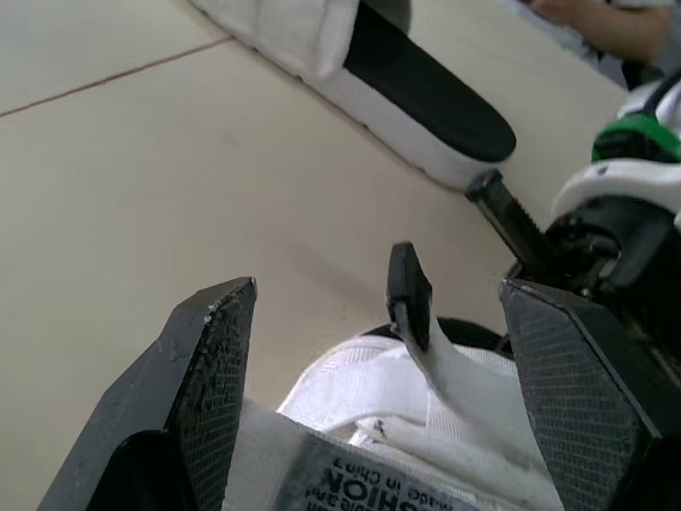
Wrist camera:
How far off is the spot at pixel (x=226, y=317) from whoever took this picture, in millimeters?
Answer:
79 mm
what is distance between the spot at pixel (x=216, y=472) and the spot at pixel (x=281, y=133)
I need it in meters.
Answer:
0.21 m
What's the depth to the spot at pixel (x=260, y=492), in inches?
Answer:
4 in
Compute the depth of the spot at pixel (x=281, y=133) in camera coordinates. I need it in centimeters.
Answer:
26 cm
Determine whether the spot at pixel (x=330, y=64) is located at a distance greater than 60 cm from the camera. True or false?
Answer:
false
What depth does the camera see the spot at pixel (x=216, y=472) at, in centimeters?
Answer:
7 cm
